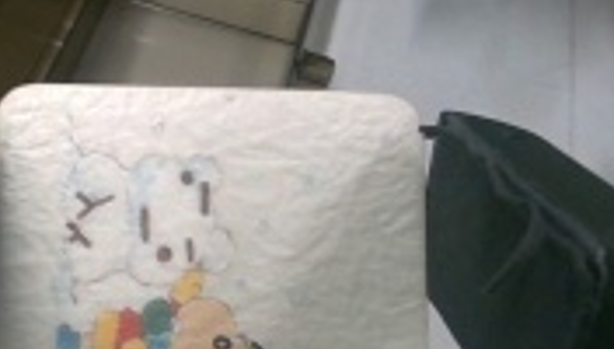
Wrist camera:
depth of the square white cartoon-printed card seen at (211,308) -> 0.09 metres
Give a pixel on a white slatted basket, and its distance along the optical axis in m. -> not in frame
